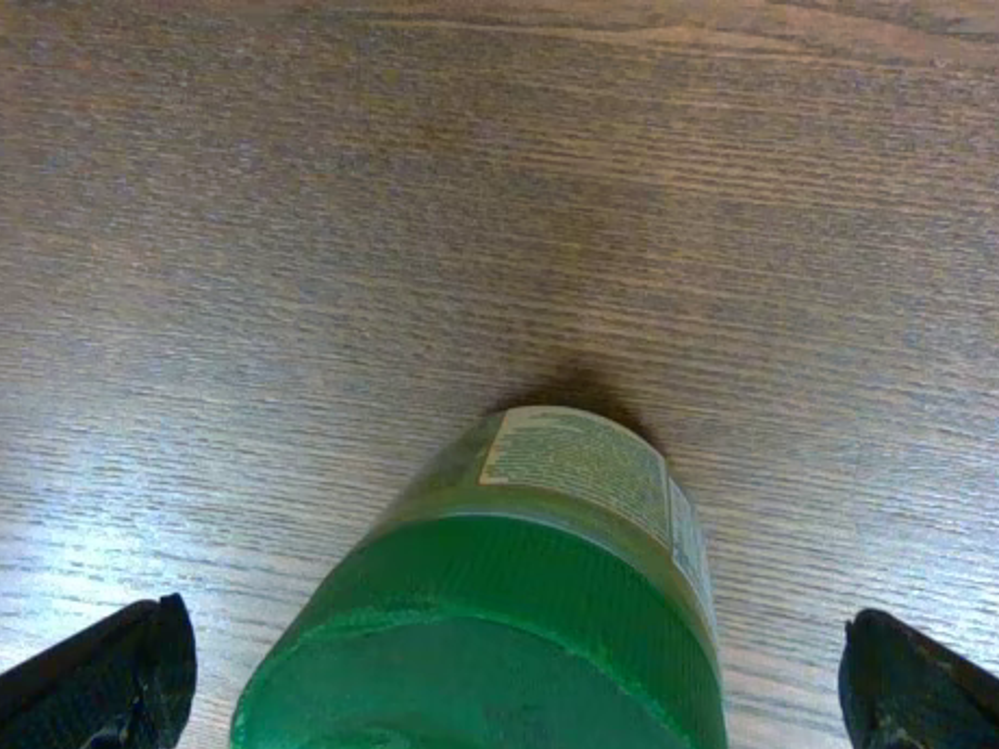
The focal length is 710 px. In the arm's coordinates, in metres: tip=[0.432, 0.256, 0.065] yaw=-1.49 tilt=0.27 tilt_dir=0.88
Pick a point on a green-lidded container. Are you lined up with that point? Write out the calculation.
Green-lidded container: pixel (491, 654)
Where the gripper would land: (500, 646)
Gap right in the picture ≈ 0.003 m
Gap up in the picture ≈ 0.008 m
Picture right, in the arm's axes = (cos(yaw), sin(yaw)) = (cos(-1.49), sin(-1.49)) = (0.081, -0.997)
Picture up, in the arm's axes = (-sin(yaw), cos(yaw)) = (0.997, 0.081)
Move = gap right × picture right + gap up × picture up = 0.003 × (0.081, -0.997) + 0.008 × (0.997, 0.081) = (0.008, -0.002) m
New position = tip + move = (0.432, 0.256) + (0.008, -0.002) = (0.440, 0.254) m
Length of the move = √(0.008² + (-0.002)²) = 0.008 m
Lined up (within 0.02 m)? 0.008 < 0.02, so yes
